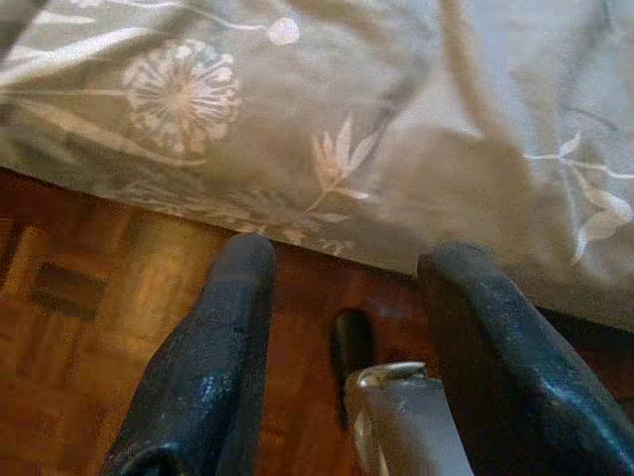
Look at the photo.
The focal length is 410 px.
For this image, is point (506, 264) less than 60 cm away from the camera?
yep
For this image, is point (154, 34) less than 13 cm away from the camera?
nope
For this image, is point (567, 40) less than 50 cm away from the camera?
yep
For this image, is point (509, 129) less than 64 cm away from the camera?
yep
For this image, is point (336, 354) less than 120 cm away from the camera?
yep
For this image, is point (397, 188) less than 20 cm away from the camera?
nope
